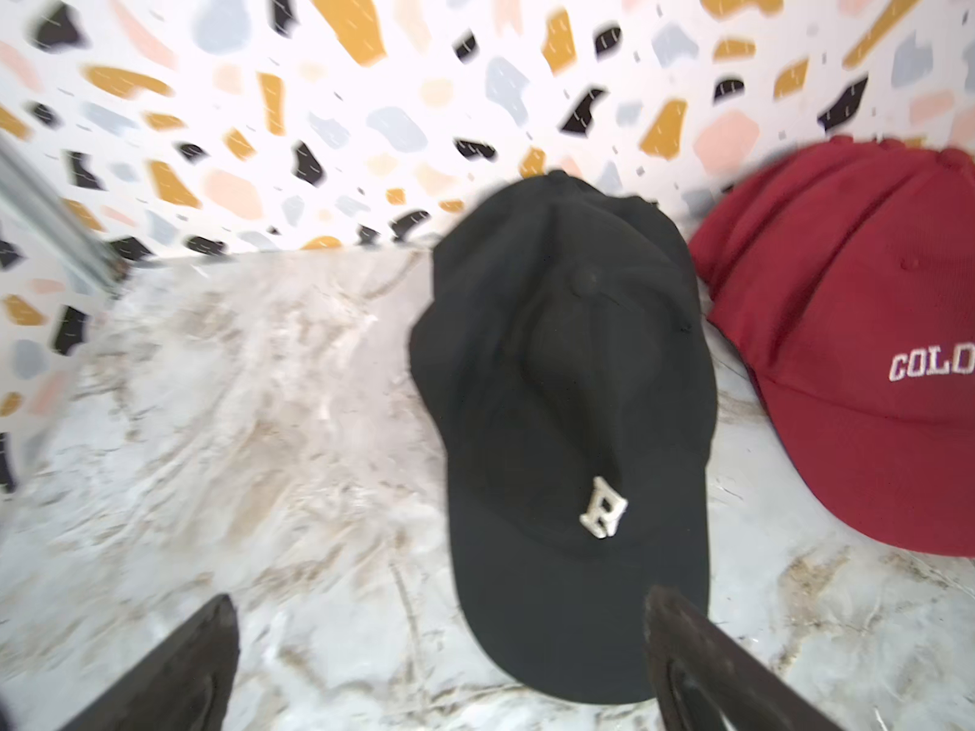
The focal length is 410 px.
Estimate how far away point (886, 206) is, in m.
0.256
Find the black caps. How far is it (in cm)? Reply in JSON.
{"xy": [557, 381], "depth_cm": 22.8}
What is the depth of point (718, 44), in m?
0.321
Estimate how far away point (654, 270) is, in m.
0.209
